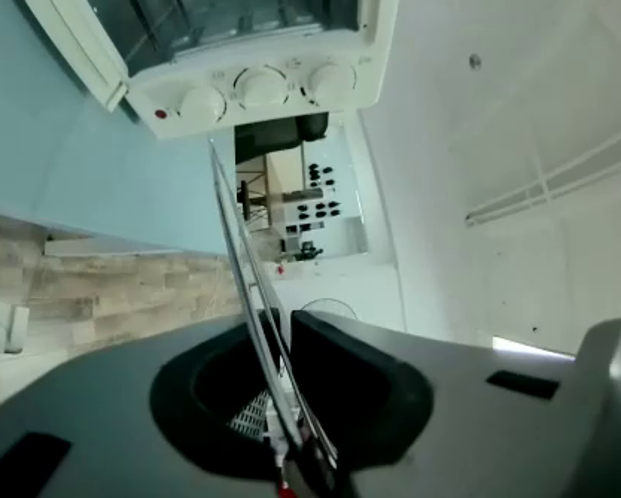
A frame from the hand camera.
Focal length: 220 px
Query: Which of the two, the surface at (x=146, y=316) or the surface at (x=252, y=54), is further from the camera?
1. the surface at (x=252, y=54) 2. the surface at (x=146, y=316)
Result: 2.
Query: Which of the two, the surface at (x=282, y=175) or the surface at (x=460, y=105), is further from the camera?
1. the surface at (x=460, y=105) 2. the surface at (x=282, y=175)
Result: 1.
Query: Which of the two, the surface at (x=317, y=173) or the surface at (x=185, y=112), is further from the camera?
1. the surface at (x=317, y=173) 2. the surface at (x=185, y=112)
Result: 1.
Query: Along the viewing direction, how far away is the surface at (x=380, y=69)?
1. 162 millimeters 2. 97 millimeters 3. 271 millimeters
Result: 1.
